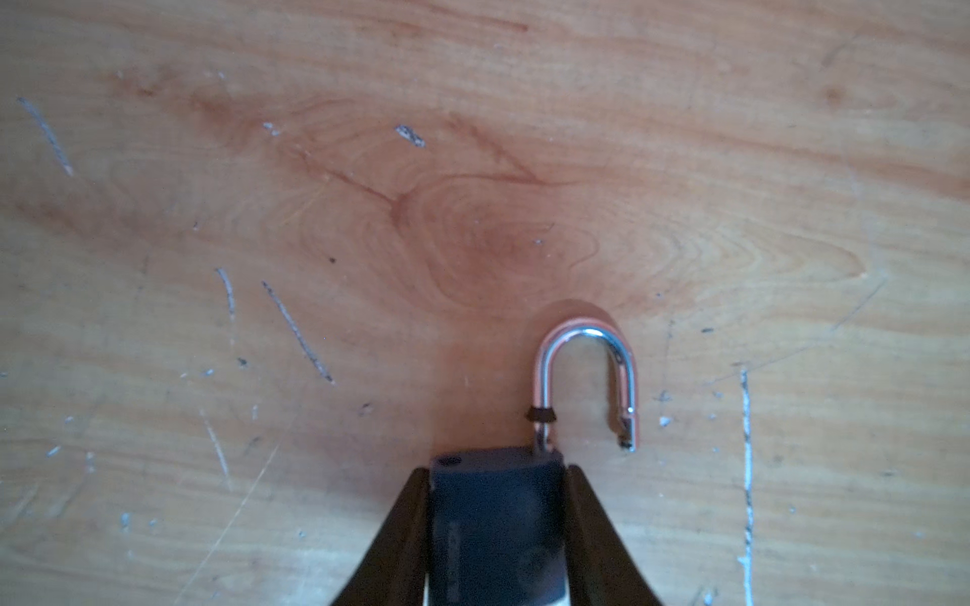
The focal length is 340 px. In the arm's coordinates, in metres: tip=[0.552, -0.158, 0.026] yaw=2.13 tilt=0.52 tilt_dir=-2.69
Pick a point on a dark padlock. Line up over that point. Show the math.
Dark padlock: pixel (498, 528)
Where the gripper would land: (490, 487)
Offset right in the picture ≈ 0.001 m
Offset up in the picture ≈ -0.009 m
Picture right, in the arm's axes = (cos(yaw), sin(yaw)) = (cos(2.13), sin(2.13)) = (-0.531, 0.848)
Picture up, in the arm's axes = (-sin(yaw), cos(yaw)) = (-0.848, -0.531)
Move = offset right × picture right + offset up × picture up = 0.001 × (-0.531, 0.848) + (-0.009) × (-0.848, -0.531) = (0.007, 0.006) m
Goal = tip + move = (0.552, -0.158) + (0.007, 0.006) = (0.559, -0.152) m
Length of the move = √(0.007² + 0.006²) = 0.009 m
Lined up already (within 0.02 m)? 0.009 < 0.02, so yes
